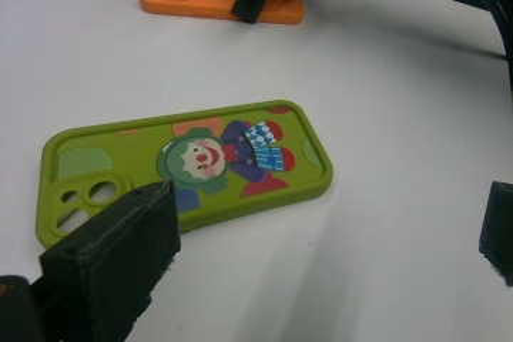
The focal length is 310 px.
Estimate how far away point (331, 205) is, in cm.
18.7
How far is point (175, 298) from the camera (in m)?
0.142
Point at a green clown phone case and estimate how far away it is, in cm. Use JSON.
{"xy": [240, 154], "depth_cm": 18.5}
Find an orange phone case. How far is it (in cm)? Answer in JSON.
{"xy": [285, 14], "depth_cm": 29.7}
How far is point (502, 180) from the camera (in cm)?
22.5
